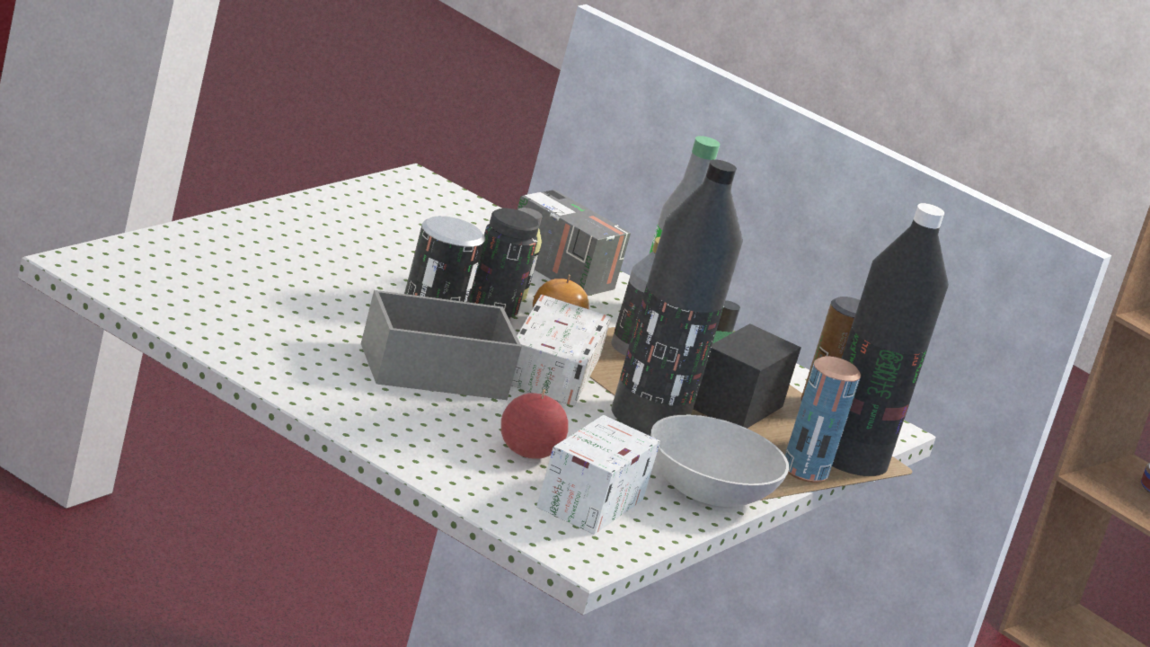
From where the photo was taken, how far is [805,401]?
3379 mm

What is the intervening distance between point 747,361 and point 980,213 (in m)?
0.540

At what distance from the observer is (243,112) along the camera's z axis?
6566 mm

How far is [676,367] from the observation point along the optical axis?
3.381m

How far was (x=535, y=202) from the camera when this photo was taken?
374.6 centimetres

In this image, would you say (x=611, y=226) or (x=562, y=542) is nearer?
(x=562, y=542)

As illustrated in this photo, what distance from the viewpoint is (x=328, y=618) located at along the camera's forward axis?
4.724m

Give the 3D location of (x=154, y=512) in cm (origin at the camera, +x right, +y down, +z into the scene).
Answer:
(-66.5, 30.0, 488.8)

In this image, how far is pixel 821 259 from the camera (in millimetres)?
4011

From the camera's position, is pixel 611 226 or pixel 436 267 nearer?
pixel 436 267

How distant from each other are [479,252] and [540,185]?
748 millimetres

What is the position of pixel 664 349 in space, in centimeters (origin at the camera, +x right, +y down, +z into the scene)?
(9.8, 2.8, 337.2)

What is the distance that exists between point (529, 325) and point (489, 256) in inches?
5.29

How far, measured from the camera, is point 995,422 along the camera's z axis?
3.906 metres

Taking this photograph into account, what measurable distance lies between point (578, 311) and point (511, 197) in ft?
9.811

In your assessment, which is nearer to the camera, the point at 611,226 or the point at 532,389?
the point at 532,389

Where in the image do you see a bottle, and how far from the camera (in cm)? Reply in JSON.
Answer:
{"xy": [891, 341], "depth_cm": 338.8}

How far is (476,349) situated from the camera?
11.040 ft
